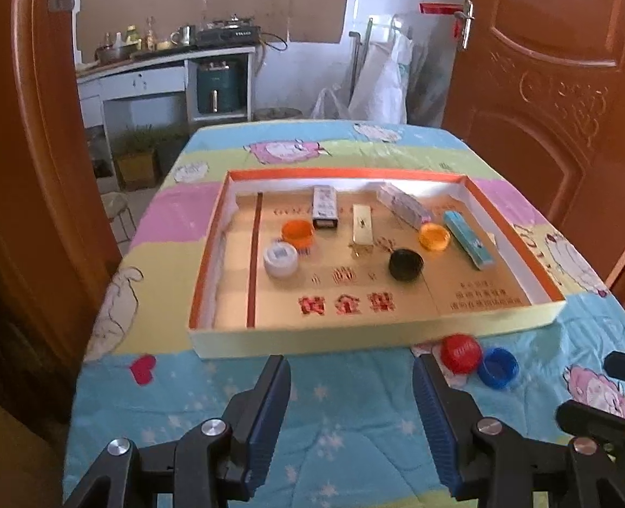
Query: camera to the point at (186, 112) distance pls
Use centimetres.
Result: About 161.6 centimetres from the camera.
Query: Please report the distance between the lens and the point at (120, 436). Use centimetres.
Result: Roughly 16.3 centimetres.
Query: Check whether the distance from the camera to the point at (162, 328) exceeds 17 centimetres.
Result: Yes
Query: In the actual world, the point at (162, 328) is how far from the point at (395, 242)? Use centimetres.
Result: That's roughly 22.4 centimetres.
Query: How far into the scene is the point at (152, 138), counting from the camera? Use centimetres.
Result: Roughly 169.8 centimetres from the viewpoint.
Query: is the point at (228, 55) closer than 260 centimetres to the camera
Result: Yes
